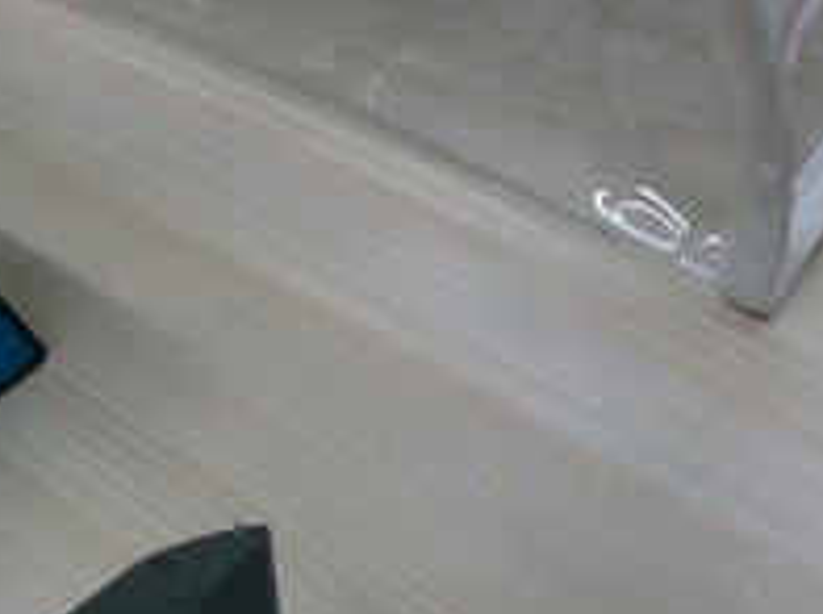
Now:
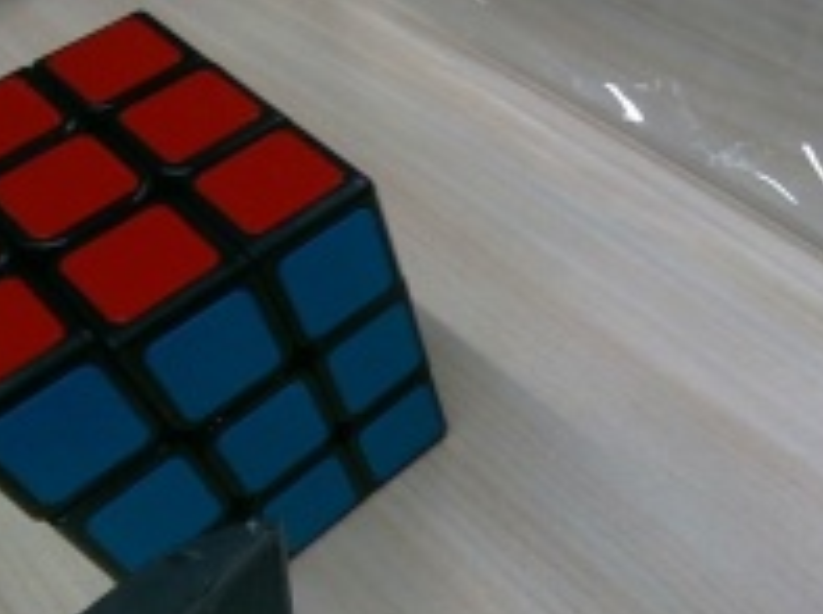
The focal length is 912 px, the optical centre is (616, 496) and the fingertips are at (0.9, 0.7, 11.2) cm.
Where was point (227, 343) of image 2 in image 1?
out of view
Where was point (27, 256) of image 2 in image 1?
out of view
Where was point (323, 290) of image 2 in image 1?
out of view
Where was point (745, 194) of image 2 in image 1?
[352, 107]
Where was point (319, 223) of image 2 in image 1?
out of view
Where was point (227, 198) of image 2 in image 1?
out of view
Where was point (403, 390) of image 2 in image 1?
out of view
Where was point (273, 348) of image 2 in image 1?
out of view
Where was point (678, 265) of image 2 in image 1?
[284, 178]
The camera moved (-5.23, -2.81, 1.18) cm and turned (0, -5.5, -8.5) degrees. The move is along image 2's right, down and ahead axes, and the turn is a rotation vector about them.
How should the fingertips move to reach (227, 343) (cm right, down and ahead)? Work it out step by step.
Match in image 1: out of view, so can't triangulate
Estimated depth: about 11.1 cm
Right of the camera = (x - centre x) * depth / focal length = (227 - 616) * 11.1 / 912 = -4.7 cm
Down from the camera = (y - centre y) * depth / focal length = (343 - 496) * 11.1 / 912 = -1.9 cm
From the fingertips = (right, down, depth) - fingertips = (-4.7, -1.9, 11.1) - (0.9, 0.7, 11.2) = (-5.6, -2.6, -0.1) cm
Between the fingers? no
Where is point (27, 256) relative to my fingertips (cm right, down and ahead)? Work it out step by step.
Match in image 1: out of view, so can't triangulate
Estimated depth: about 10.6 cm
Right of the camera = (x - centre x) * depth / focal length = (27 - 616) * 10.6 / 912 = -6.8 cm
Down from the camera = (y - centre y) * depth / focal length = (256 - 496) * 10.6 / 912 = -2.8 cm
From the fingertips = (right, down, depth) - fingertips = (-6.8, -2.8, 10.6) - (0.9, 0.7, 11.2) = (-7.7, -3.5, -0.6) cm
Between the fingers? no
